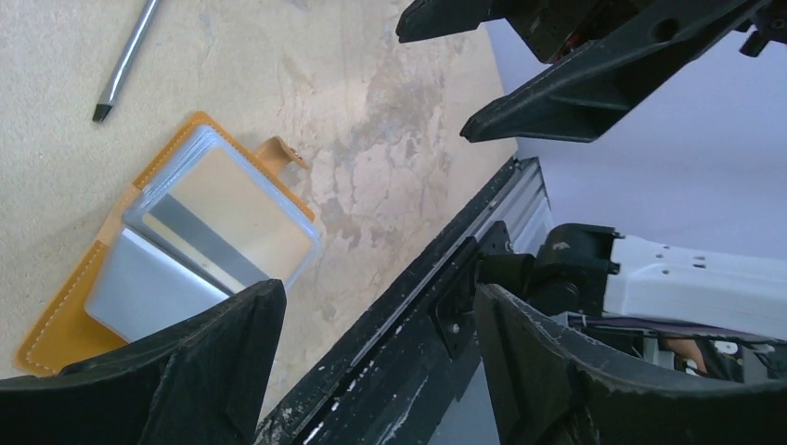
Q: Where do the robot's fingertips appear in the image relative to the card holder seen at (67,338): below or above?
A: Above.
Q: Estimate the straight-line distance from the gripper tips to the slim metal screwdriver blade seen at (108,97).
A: 16.7 centimetres.
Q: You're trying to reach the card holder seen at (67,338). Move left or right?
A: Left.
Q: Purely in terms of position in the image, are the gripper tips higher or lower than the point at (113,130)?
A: Lower.
